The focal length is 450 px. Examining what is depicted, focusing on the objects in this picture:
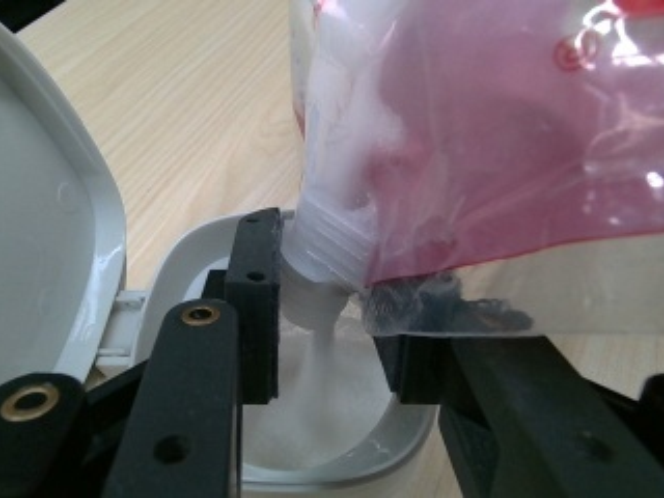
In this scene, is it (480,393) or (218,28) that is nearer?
(480,393)

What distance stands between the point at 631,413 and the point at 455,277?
0.103 feet

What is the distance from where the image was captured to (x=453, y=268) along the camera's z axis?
0.077 meters

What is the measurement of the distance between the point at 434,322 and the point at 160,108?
327 millimetres

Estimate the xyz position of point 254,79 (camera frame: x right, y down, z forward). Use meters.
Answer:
(-0.063, -0.135, 0.356)

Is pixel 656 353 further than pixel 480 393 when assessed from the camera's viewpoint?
Yes

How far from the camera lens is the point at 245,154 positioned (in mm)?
304

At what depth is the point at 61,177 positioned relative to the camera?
111 mm

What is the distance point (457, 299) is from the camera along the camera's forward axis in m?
0.078

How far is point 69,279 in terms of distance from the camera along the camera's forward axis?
115 mm

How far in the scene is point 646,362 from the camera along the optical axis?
208mm

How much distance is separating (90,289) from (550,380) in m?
0.111

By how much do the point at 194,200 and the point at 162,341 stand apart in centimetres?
22.7

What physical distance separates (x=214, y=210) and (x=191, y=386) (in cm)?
22.6

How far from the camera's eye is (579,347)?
213 mm

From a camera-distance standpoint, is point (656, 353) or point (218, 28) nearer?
point (656, 353)

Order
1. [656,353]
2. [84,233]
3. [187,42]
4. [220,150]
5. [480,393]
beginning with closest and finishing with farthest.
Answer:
[480,393], [84,233], [656,353], [220,150], [187,42]

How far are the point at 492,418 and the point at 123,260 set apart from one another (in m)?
0.104

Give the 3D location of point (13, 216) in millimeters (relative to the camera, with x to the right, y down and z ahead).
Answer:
(-73, -7, 97)

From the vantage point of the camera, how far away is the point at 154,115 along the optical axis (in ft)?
1.110

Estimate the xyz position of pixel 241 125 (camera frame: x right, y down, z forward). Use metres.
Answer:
(-0.066, -0.090, 0.323)

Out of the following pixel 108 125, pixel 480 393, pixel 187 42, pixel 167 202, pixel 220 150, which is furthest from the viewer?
pixel 187 42

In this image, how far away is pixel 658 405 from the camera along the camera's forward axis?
0.065 metres
